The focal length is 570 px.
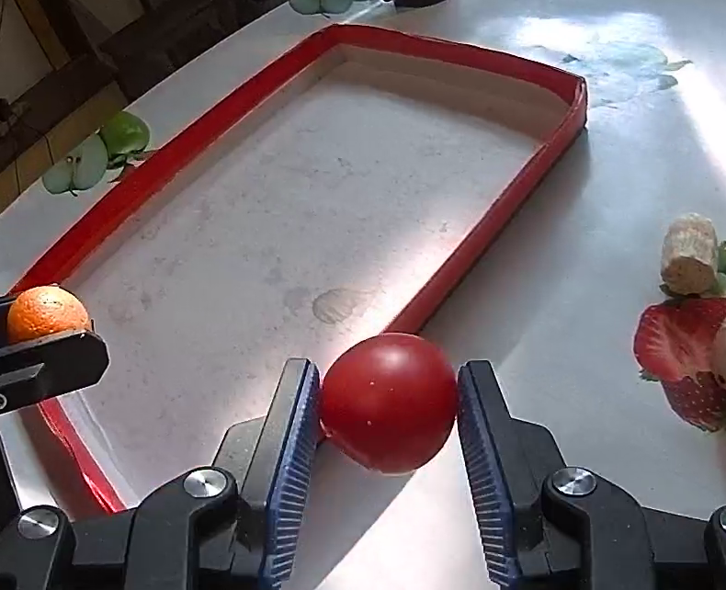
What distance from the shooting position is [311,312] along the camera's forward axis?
10.20 inches

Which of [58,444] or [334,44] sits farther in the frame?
[334,44]

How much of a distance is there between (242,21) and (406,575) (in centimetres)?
216.3

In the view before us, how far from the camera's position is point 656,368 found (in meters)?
0.197

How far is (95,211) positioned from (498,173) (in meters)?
0.235

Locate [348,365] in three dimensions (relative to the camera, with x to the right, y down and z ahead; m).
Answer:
(-0.003, 0.015, 0.122)

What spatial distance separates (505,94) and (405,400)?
0.251m

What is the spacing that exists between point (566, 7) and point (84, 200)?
38.9 centimetres

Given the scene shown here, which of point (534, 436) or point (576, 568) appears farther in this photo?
point (534, 436)

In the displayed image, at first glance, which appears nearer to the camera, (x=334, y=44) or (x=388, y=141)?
(x=388, y=141)

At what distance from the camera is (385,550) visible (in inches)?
7.42

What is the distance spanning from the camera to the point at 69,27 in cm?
169.9

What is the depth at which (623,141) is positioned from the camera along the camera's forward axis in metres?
0.271

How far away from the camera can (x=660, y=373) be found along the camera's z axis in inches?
7.70

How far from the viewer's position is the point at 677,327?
204mm

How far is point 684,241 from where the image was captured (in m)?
0.200

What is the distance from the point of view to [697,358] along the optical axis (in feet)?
0.634

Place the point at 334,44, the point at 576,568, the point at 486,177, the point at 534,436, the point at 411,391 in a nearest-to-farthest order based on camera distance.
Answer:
the point at 576,568
the point at 534,436
the point at 411,391
the point at 486,177
the point at 334,44

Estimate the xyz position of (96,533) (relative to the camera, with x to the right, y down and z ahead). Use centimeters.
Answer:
(-4.1, 3.8, 7.6)

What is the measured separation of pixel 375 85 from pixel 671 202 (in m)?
0.208

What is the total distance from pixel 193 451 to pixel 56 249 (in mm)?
160

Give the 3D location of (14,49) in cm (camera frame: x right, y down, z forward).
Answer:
(-130.9, -86.3, 165.7)

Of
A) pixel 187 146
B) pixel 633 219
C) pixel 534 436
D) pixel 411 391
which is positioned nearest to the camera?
pixel 534 436
